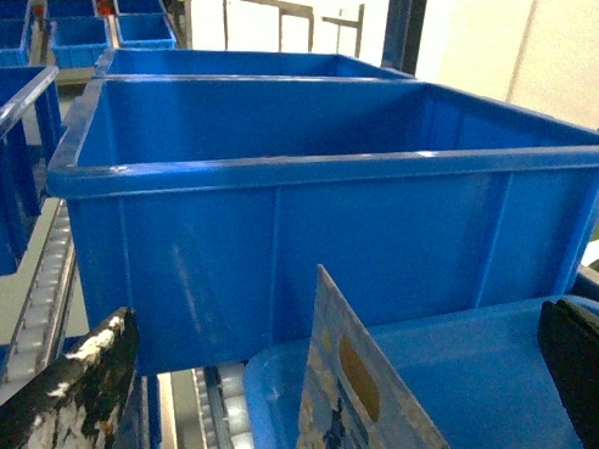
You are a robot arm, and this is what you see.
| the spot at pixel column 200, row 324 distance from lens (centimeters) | 36.0 |
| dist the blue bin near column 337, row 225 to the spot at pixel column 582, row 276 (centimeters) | 30.1 |
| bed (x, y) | No bed in this image. |
